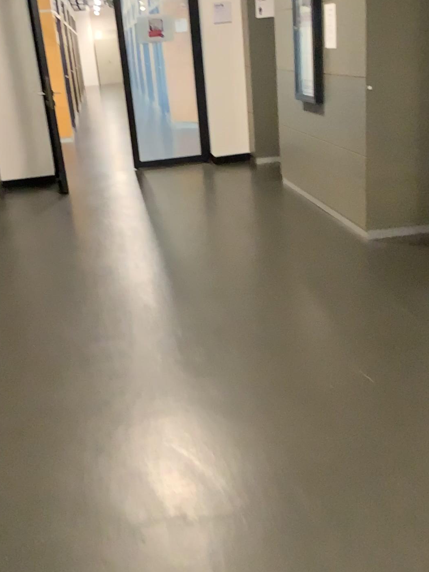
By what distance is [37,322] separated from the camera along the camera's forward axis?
3677 mm

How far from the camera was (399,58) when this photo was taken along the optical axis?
4.05 metres

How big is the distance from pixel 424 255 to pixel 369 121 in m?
0.95

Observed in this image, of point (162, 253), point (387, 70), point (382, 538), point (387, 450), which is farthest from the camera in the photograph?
point (162, 253)

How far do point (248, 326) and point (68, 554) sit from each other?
167cm

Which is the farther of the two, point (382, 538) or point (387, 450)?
point (387, 450)

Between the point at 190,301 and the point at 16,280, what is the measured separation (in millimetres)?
1362

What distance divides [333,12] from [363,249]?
1.69m

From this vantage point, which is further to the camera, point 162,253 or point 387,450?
point 162,253

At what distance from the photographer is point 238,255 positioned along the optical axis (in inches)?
175

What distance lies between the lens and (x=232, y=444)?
242 centimetres

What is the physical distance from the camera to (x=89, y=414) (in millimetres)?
2704

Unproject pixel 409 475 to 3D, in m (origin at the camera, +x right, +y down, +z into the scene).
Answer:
(0.64, 0.62, 2.19)

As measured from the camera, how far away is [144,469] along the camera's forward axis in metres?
2.33

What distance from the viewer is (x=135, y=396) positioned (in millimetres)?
2817

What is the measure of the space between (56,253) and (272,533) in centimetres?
332

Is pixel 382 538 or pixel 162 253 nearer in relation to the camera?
pixel 382 538

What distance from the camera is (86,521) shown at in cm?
210

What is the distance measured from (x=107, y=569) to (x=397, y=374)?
149 cm

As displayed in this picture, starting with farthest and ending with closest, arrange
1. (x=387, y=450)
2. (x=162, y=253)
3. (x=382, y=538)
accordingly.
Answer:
1. (x=162, y=253)
2. (x=387, y=450)
3. (x=382, y=538)

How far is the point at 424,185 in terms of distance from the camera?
4.42m

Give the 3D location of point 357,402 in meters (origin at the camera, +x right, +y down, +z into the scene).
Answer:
(0.57, 0.46, 2.63)

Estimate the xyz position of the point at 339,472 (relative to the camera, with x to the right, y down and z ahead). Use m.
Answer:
(0.42, 0.63, 2.23)
